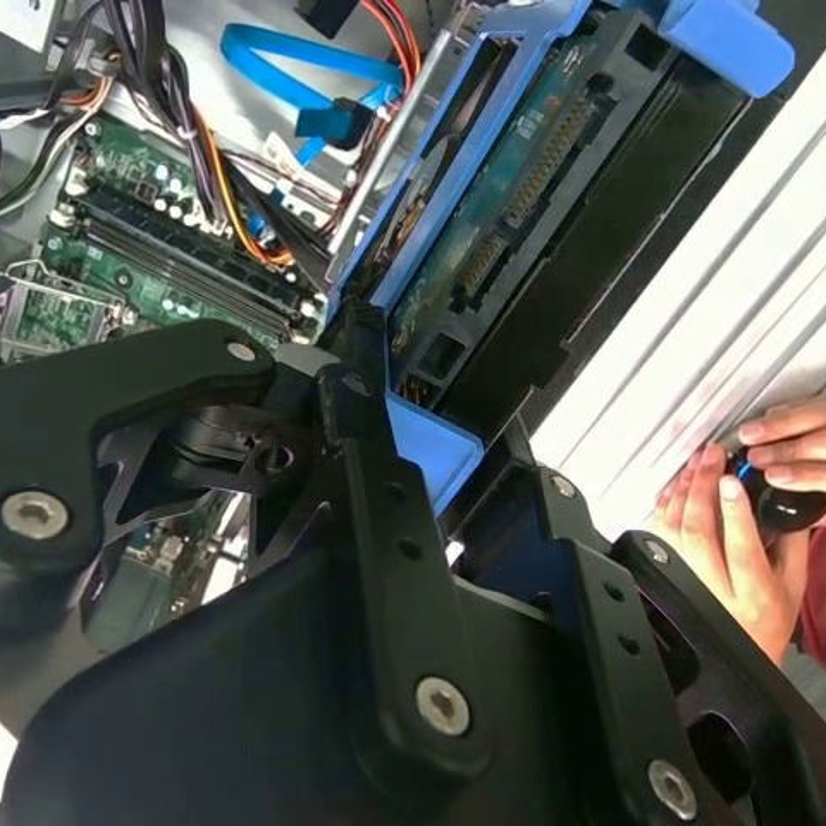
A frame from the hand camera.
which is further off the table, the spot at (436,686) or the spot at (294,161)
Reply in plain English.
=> It's the spot at (436,686).
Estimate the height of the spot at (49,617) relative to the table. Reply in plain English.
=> Its height is 35.8 cm.
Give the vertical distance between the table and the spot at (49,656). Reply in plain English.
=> Its height is 36.0 cm.
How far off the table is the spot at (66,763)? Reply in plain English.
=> It's 37.4 cm up.
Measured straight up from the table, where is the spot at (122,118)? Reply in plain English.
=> Its height is 0.0 cm.
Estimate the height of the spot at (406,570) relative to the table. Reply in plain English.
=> Its height is 34.7 cm.
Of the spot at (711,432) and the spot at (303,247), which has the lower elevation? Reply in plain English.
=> It's the spot at (711,432).
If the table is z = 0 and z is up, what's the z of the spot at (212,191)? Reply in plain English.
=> Its height is 5.7 cm.
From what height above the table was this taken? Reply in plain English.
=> The camera is at 40.6 cm.
